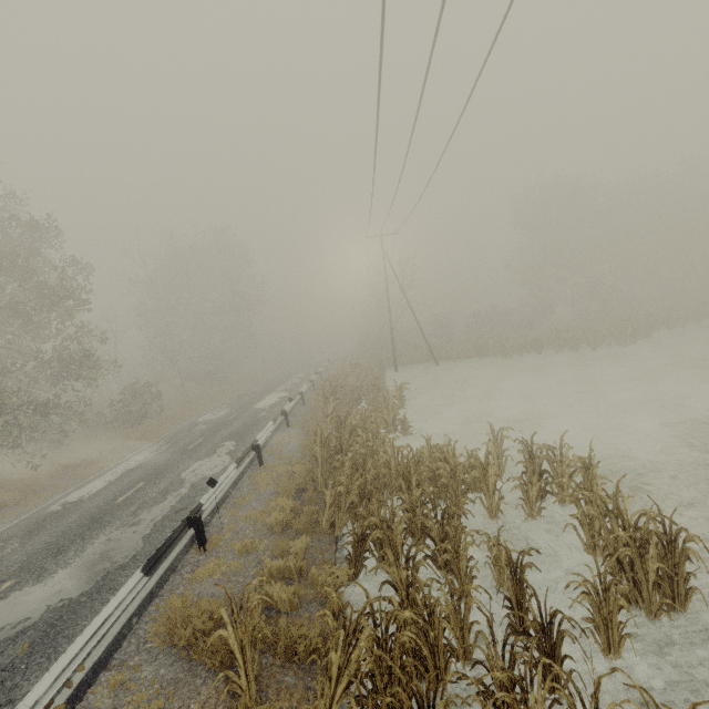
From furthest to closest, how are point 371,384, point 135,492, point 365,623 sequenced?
point 371,384 > point 135,492 > point 365,623

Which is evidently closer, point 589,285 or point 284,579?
point 284,579

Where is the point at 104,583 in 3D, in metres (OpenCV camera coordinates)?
(-5.27, 4.83, 7.48)

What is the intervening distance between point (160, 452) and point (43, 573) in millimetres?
9095

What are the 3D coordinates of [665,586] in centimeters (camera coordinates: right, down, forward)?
(423, 316, 482)

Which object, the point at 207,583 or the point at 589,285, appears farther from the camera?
the point at 589,285

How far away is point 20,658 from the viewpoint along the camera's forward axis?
229 inches

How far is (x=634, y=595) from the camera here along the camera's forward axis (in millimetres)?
5371

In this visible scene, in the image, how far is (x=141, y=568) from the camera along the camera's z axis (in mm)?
6648

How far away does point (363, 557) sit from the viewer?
6801 millimetres

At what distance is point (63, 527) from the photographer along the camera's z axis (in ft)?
34.2

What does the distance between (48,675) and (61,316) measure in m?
17.1

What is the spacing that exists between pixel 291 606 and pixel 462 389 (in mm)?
18209

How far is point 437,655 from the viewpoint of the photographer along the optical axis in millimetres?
4664

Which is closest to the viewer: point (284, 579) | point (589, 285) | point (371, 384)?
point (284, 579)

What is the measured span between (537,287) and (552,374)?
24366mm

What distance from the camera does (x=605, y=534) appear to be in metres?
5.89

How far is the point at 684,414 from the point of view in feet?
41.2

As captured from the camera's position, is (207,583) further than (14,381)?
No

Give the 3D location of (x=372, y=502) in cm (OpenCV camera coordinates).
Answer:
(40, 326, 781)

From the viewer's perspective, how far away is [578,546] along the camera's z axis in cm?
713
